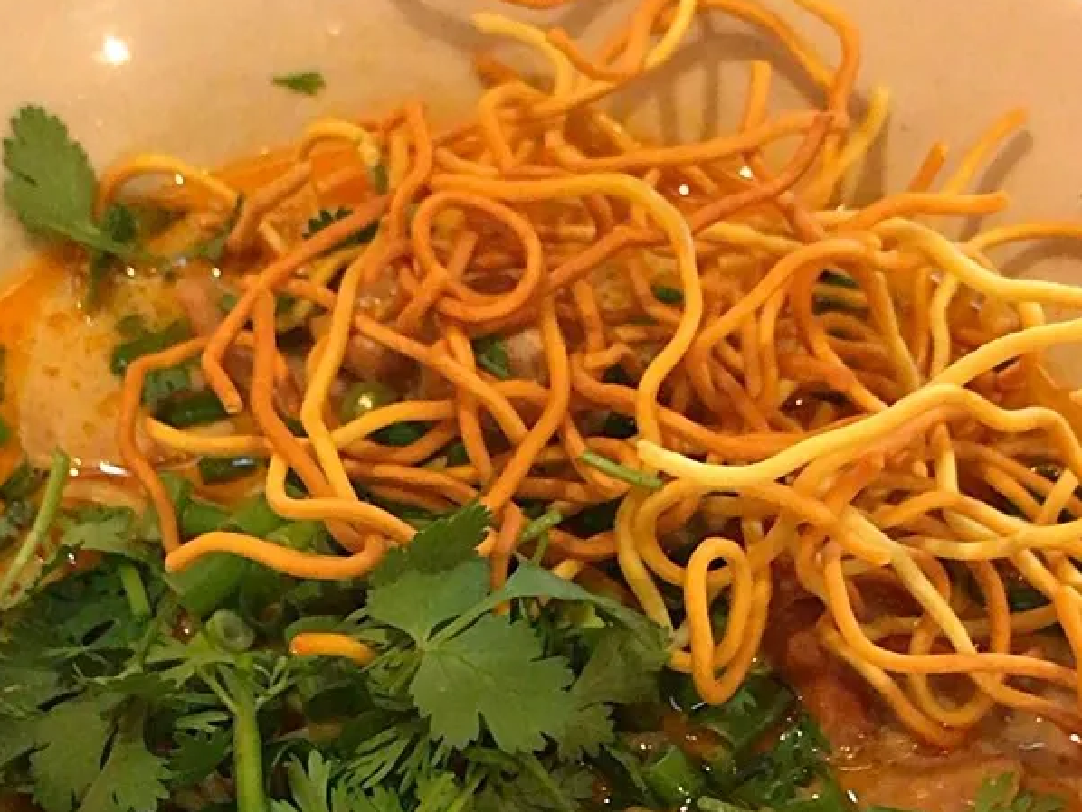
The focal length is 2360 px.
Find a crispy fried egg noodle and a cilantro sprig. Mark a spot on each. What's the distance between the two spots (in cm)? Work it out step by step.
Crispy fried egg noodle: at (733, 387), depth ≈ 28.9 cm
Cilantro sprig: at (58, 187), depth ≈ 30.5 cm
Gap in the image plane ≈ 9.0 cm
Depth gap = 30.5 − 28.9 = 1.6 cm
Total distance = √(gap in the image plane² + depth gap²) = √(9.0² + 1.6²) = 9.1 cm
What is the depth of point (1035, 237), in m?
0.297
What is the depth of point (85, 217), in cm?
30.7
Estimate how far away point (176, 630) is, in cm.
27.5
